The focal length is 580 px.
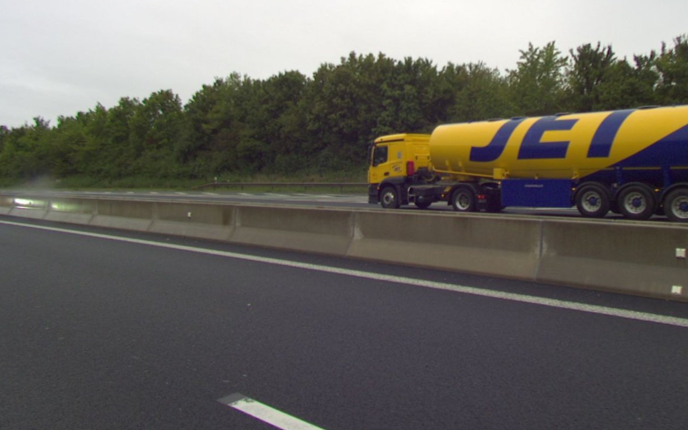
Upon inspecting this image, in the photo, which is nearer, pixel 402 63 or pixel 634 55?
pixel 634 55

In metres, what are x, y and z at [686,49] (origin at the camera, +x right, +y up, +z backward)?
(24.18, 11.31, -38.42)

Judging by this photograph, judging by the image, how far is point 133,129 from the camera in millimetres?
77506

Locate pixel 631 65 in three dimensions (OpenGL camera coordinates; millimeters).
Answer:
(21480, 10792, -41086)

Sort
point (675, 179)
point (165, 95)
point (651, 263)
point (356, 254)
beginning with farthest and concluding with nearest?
point (165, 95) → point (675, 179) → point (356, 254) → point (651, 263)

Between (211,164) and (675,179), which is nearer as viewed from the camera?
(675,179)

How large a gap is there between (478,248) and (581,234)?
150 centimetres

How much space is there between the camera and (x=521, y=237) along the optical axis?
777cm

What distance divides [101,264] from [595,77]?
1682 inches

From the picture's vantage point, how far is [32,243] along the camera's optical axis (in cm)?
1394

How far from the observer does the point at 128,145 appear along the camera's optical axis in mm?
79546

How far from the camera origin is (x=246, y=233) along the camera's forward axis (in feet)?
39.9

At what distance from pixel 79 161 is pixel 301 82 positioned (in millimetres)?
38463

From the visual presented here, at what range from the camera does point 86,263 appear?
10.3 m

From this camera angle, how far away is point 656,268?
6550 mm

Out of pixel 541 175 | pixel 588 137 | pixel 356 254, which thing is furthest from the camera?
pixel 541 175

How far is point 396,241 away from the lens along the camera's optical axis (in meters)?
9.38

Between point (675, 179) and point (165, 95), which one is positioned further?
point (165, 95)

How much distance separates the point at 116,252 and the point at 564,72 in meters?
41.2

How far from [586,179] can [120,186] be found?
67.3 m

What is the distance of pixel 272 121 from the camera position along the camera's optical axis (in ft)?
197

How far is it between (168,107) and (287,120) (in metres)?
25.3

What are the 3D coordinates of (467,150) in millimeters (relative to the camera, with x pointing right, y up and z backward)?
(4904, 2494, -22526)
